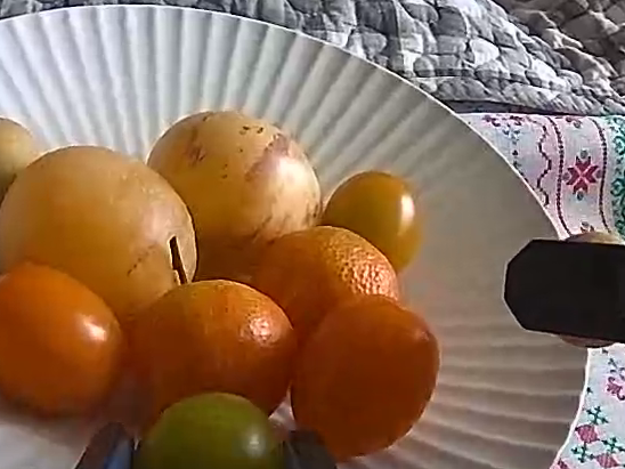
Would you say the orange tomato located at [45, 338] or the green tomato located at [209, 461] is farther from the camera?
The orange tomato.
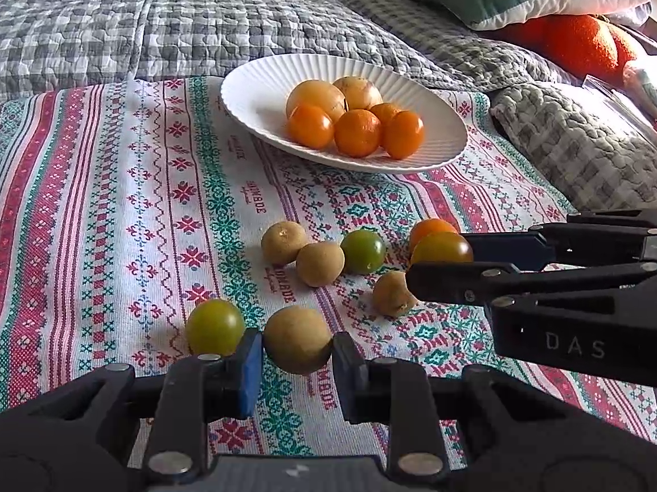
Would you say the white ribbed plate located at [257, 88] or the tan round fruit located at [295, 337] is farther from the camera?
The white ribbed plate.
